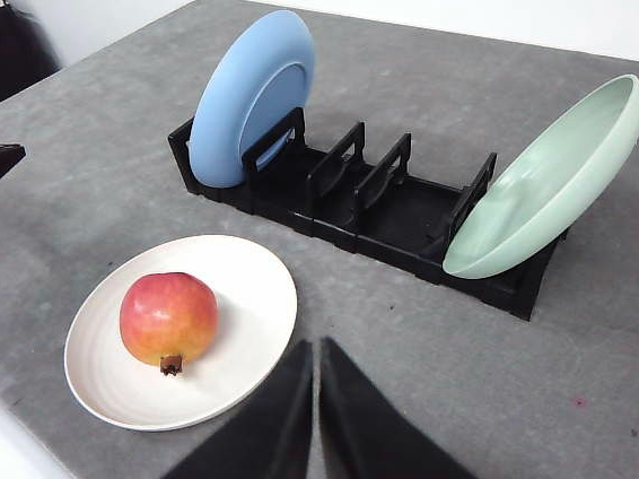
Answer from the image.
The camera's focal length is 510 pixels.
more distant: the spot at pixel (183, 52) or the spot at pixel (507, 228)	the spot at pixel (183, 52)
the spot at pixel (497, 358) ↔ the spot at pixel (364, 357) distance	0.106 metres
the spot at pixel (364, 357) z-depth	0.424 metres
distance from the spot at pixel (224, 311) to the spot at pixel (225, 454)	0.406 metres
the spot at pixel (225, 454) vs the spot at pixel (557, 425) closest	the spot at pixel (225, 454)
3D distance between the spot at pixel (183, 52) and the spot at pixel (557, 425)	0.810 metres
